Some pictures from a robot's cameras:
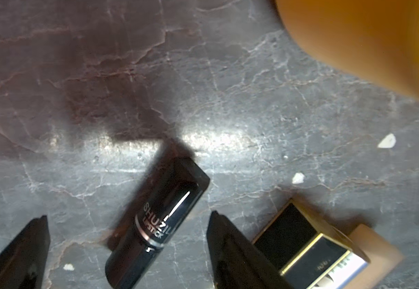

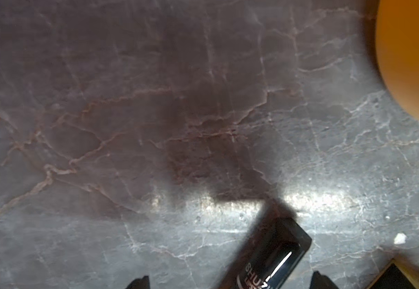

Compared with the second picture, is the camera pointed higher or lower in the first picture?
Lower
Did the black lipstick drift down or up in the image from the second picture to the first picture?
Up
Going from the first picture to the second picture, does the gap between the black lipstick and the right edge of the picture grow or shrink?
Shrink
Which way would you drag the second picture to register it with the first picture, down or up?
Up
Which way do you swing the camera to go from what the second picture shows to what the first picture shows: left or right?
Right
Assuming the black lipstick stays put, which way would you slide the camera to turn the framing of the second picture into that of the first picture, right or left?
Right
